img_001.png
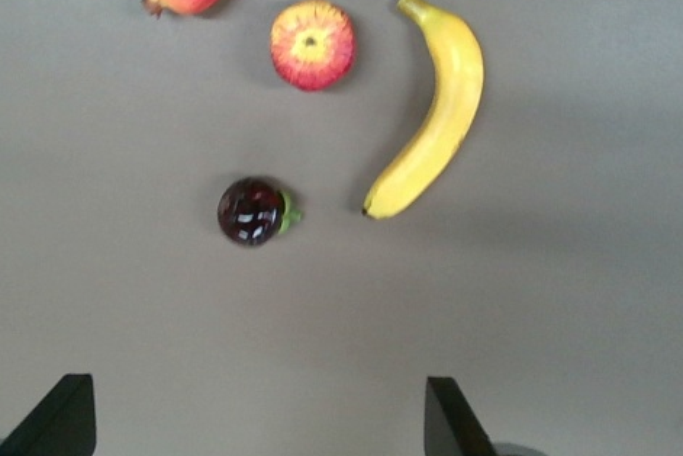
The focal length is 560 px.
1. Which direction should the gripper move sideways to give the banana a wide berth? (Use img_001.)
left
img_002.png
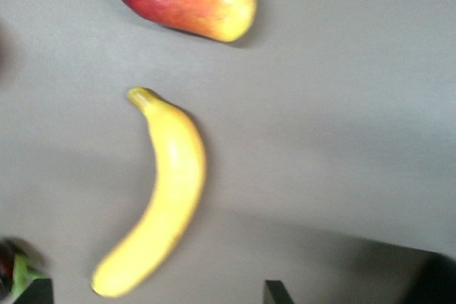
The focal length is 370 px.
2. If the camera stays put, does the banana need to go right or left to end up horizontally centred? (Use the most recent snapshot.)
right
